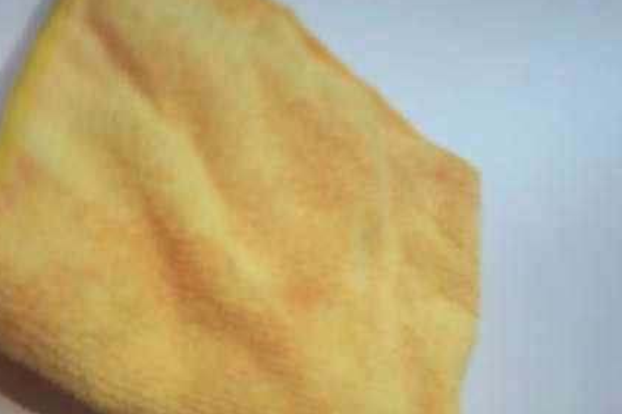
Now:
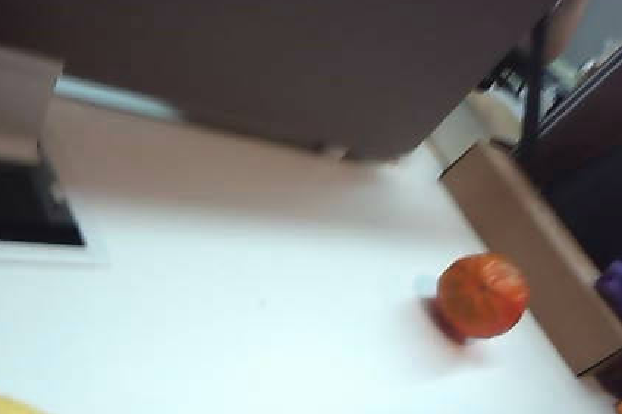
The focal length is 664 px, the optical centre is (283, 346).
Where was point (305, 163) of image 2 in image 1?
out of view
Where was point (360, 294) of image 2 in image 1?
out of view
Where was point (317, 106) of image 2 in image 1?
out of view
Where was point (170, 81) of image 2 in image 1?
out of view
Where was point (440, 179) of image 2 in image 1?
out of view
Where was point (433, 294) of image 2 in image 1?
out of view
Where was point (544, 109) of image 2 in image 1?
out of view
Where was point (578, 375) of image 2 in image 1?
out of view
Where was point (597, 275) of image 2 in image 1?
out of view
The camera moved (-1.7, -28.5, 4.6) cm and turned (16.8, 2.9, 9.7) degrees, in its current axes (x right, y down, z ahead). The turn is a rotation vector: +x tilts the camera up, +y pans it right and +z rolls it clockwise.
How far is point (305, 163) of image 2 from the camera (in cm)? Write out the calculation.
In image 1: out of view, so can't triangulate
Depth by eye ≈ 66.1 cm
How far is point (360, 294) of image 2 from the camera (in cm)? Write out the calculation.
In image 1: out of view, so can't triangulate
Depth by eye ≈ 57.2 cm
